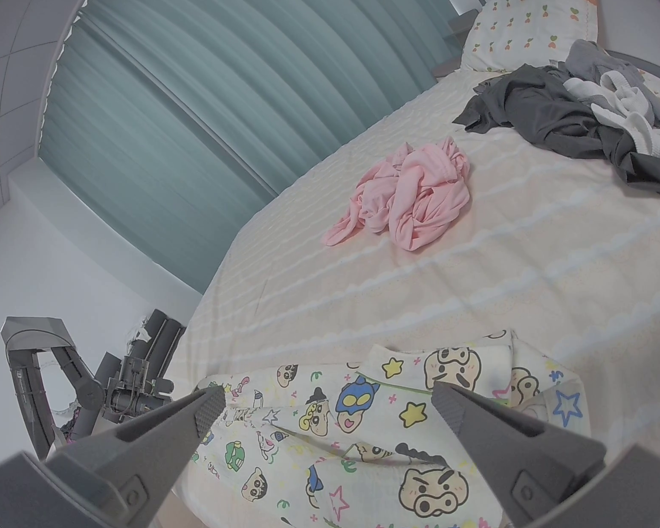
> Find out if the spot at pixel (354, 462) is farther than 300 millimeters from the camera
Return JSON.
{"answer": false}
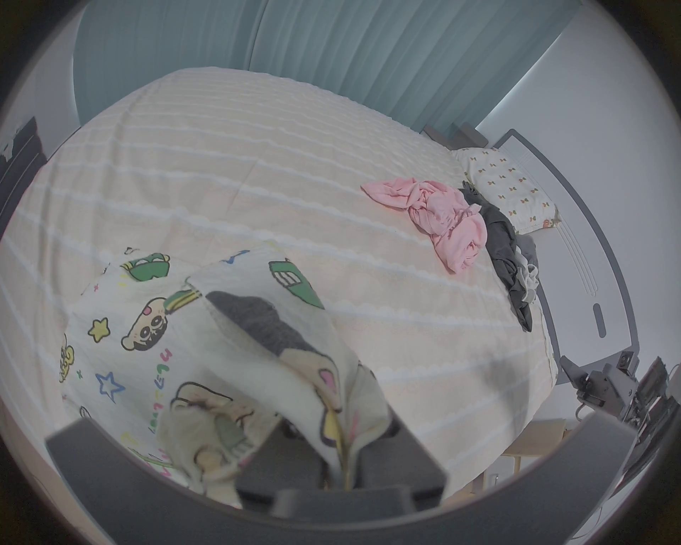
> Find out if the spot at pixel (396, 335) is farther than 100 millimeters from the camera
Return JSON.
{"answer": true}
